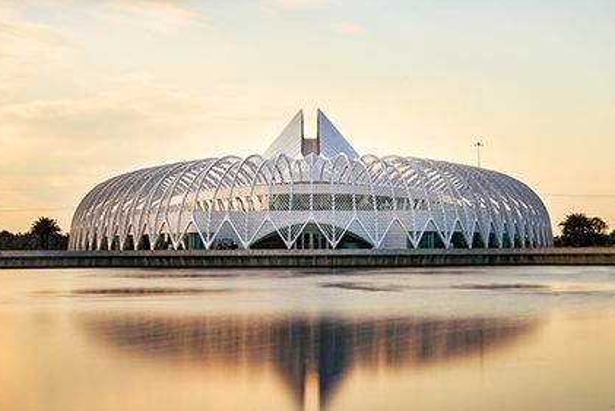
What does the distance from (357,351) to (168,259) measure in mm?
61758

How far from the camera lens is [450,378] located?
13.6 m

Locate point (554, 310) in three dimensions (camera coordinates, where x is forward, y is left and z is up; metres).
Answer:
(26.31, -6.79, -2.90)

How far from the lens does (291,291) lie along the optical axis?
36.3m

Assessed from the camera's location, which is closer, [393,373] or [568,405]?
[568,405]

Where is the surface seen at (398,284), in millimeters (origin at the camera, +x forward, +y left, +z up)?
(41411, -3924, -3424)

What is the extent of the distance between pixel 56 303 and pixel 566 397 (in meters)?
21.8

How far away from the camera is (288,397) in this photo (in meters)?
12.0

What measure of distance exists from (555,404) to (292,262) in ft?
200

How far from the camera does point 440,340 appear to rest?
18.5 meters

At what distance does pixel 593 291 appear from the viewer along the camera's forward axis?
36.2m

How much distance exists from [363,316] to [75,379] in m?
11.3

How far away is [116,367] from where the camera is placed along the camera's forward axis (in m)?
14.8

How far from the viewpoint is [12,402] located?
1187 centimetres

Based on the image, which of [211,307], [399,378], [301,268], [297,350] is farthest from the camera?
[301,268]

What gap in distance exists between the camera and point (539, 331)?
20.5 meters

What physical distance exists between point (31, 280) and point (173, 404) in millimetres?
42521

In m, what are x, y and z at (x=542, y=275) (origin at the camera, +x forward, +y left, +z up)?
(52.48, -12.92, -3.86)

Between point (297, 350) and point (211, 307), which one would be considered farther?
point (211, 307)

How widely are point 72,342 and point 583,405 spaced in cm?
1057

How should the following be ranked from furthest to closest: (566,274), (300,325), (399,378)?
(566,274)
(300,325)
(399,378)

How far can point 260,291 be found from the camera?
3647 centimetres

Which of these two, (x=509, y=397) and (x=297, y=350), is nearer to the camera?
(x=509, y=397)
